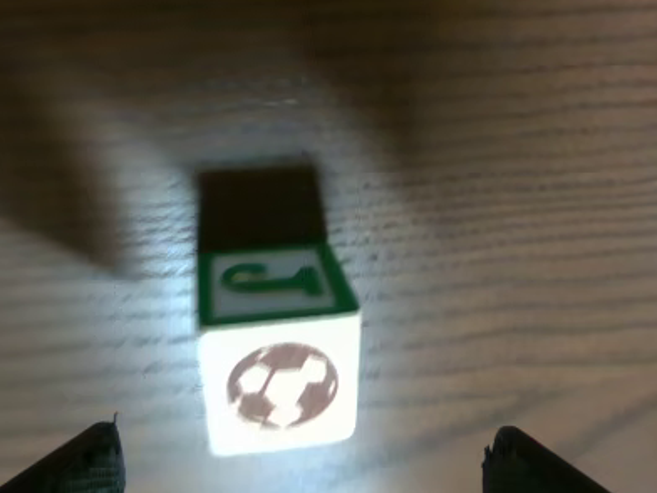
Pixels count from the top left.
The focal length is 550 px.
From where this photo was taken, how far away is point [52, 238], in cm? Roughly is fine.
Somewhere near 11 cm.
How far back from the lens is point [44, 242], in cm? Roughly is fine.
11 cm, roughly.
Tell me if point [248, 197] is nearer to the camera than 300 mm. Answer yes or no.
yes
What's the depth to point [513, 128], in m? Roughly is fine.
0.12 m from the camera.
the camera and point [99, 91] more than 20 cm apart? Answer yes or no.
no
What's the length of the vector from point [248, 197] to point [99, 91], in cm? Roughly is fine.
Roughly 3 cm.
